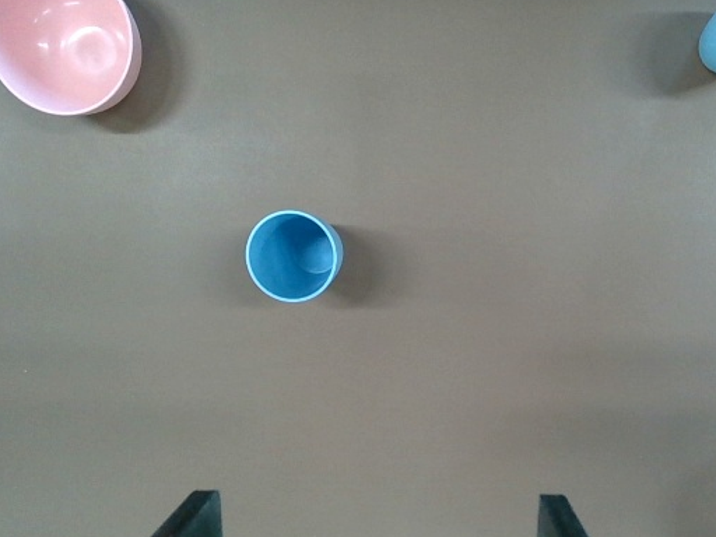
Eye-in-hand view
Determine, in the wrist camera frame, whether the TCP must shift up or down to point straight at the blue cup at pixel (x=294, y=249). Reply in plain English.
In the wrist camera frame, the gripper points at the blue cup at pixel (x=294, y=249) by going up.
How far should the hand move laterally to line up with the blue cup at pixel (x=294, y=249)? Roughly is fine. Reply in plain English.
To be in line with the blue cup at pixel (x=294, y=249), the fingertips should slide 115 millimeters to the left.
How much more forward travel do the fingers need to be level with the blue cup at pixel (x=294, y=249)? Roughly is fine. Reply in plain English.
The approach depth from the fingertips to the blue cup at pixel (x=294, y=249) is about 408 millimeters.
